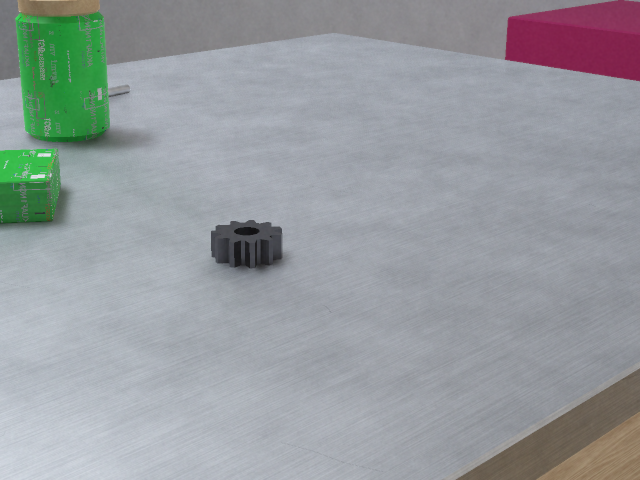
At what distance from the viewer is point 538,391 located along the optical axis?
49.7 cm

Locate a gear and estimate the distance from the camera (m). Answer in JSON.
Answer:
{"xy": [246, 243], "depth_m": 0.642}

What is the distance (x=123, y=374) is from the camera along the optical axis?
0.509 m

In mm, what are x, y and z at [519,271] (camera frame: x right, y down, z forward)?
(120, 19, 643)

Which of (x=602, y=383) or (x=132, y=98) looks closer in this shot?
(x=602, y=383)

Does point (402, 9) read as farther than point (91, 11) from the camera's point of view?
Yes

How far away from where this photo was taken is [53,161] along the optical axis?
0.759 metres

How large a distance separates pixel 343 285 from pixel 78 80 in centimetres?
39.7

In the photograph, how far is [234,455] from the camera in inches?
17.36

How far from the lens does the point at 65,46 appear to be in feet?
2.936

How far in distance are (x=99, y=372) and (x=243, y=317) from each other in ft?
0.304

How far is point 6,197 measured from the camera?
0.713 m

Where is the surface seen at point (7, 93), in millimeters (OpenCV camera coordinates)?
(-326, -153, 1117)

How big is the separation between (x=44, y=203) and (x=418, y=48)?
0.795 meters

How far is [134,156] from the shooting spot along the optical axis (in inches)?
34.81

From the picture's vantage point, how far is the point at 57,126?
916 mm

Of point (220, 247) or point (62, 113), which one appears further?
point (62, 113)

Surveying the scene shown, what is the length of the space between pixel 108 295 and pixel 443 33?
3126 millimetres
